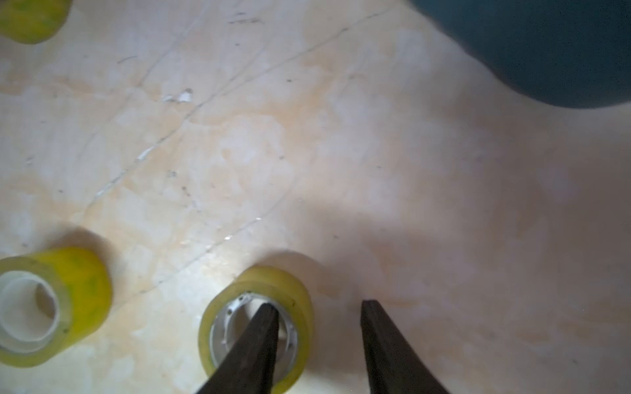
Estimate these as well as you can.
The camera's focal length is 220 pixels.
From the wrist cam's point of view, where is the yellowish roll @ (56, 285) relative to the gripper's aim, horizontally and vertically?
4.4 inches left, then 0.6 inches up.
